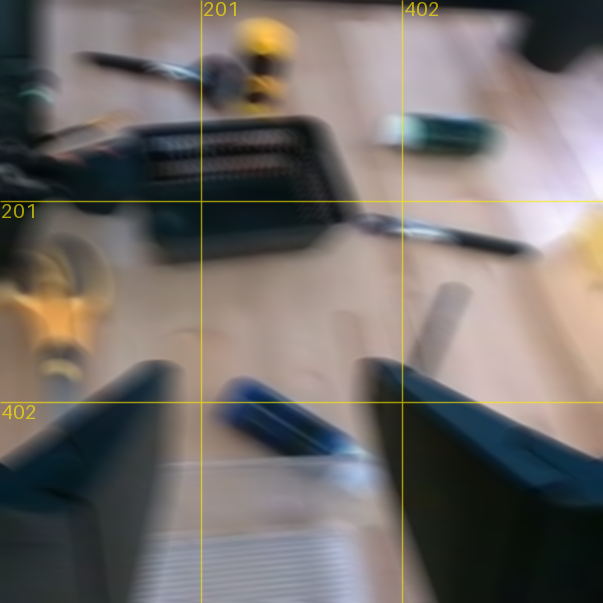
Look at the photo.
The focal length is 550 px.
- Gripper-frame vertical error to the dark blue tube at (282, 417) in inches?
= 5.2 down
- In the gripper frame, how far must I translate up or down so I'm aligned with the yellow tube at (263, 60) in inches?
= 3.2 up
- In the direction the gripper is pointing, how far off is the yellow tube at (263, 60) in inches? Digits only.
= 14.9
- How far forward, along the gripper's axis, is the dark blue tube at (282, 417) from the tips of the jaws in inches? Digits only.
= 7.8
